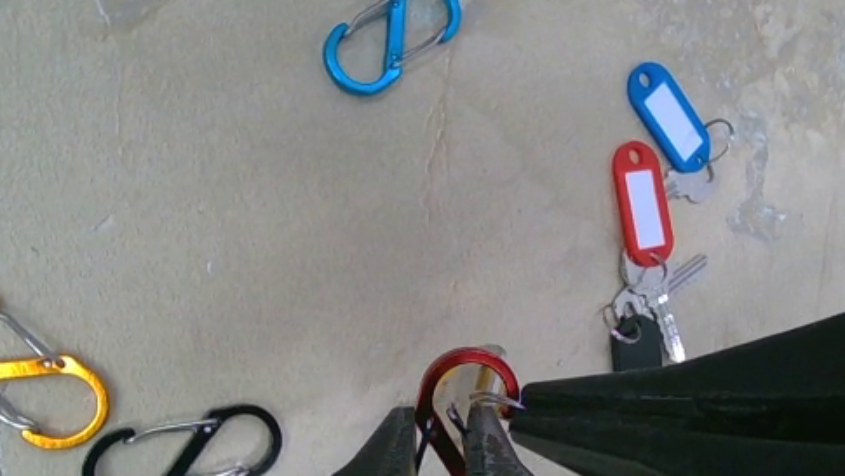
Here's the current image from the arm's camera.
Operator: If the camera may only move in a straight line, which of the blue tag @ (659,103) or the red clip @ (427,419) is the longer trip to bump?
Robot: the blue tag
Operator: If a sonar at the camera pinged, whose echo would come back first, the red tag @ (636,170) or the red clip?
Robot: the red clip
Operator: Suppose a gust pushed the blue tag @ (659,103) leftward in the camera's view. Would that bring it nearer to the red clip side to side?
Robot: yes
